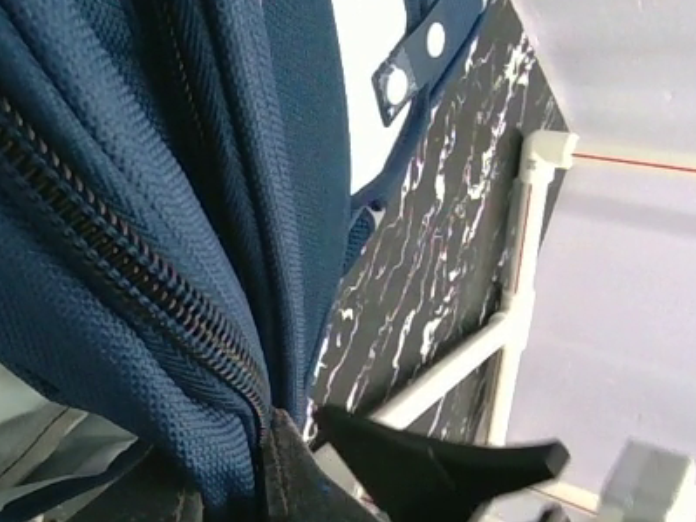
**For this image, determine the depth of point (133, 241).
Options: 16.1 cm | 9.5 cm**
9.5 cm

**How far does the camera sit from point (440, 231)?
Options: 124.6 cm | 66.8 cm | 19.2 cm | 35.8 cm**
66.8 cm

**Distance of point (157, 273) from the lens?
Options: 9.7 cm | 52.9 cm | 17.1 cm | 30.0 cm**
9.7 cm

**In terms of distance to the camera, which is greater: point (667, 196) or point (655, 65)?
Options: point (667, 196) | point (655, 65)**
point (667, 196)

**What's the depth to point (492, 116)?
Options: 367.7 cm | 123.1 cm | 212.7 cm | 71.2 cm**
71.2 cm

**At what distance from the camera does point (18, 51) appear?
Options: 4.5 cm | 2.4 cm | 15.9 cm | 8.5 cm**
8.5 cm

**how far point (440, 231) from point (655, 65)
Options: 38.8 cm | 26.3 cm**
26.3 cm

